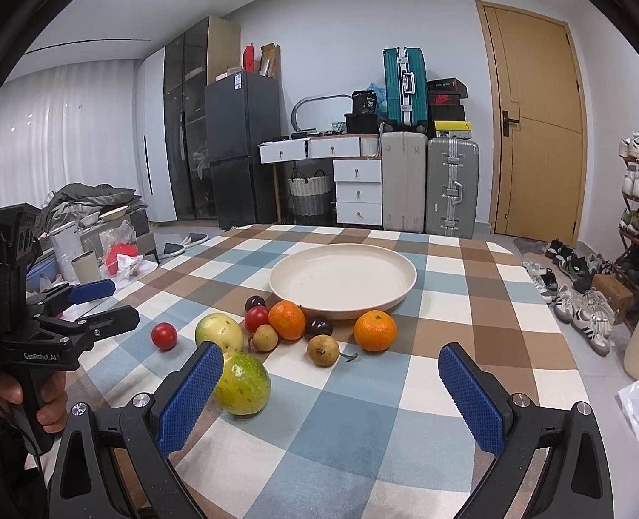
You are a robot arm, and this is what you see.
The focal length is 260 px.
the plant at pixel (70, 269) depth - not visible
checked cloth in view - yes
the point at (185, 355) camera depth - 24.7 centimetres
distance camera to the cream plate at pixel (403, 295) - 28.5 centimetres
